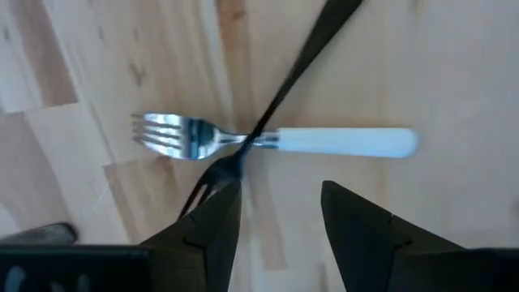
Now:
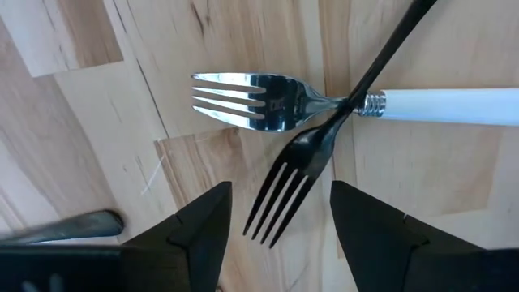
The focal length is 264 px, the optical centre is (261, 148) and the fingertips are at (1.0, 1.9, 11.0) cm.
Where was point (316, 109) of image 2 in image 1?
[225, 142]
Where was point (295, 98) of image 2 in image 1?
[208, 134]
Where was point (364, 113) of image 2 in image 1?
[263, 146]
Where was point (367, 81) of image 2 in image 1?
[262, 122]
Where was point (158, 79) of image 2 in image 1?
[106, 117]
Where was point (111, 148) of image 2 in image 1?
[68, 171]
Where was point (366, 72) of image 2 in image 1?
[262, 116]
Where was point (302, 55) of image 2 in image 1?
[216, 102]
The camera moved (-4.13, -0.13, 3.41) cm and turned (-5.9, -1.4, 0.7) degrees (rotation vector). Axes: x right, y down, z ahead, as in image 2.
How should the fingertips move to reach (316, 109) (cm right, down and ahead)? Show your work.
Match in image 1: (225, 142)
Lens distortion: small
With the camera's turn undone = (225, 142) rotated by (5.9, 1.4, -0.7) degrees = (231, 115)
Shift in x = 231 - 316 = -85 px
Pixels from centre = 231 - 261 = -30 px
Depth = (focal length * move right - pixels from centre * move ahead) / shift = (264 * (-4.13) - (-30) * 3.41) / (-85) = (-1090.32 - (-102.3)) / (-85) = -988.02 / (-85) = 11.6 cm
Right of the camera = (x - centre x) * depth / focal length = (316 - 261) * 11.6 / 264 = 2.4 cm
Down from the camera = (y - centre y) * depth / focal length = (109 - 148) * 11.6 / 264 = -1.7 cm
Offset = (right, down, depth) - fingertips = (2.4, -1.7, 11.6) - (1.0, 1.9, 11.0) = (1.4, -3.6, 0.6) cm
Would the fingertips close on that exact spot? no
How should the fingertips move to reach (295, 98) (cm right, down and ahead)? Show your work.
Match in image 1: (208, 134)
Lens distortion: small
With the camera's turn undone = (208, 134) rotated by (5.9, 1.4, -0.7) degrees = (214, 107)
Shift in x = 214 - 295 = -81 px
Pixels from centre = 214 - 261 = -47 px
Depth = (focal length * move right - pixels from centre * move ahead) / shift = (264 * (-4.13) - (-47) * 3.41) / (-81) = (-1090.32 - (-160.27)) / (-81) = -930.05 / (-81) = 11.5 cm
Right of the camera = (x - centre x) * depth / focal length = (295 - 261) * 11.5 / 264 = 1.5 cm
Down from the camera = (y - centre y) * depth / focal length = (98 - 148) * 11.5 / 264 = -2.2 cm
Offset = (right, down, depth) - fingertips = (1.5, -2.2, 11.5) - (1.0, 1.9, 11.0) = (0.5, -4.1, 0.5) cm
Would the fingertips close on that exact spot? no
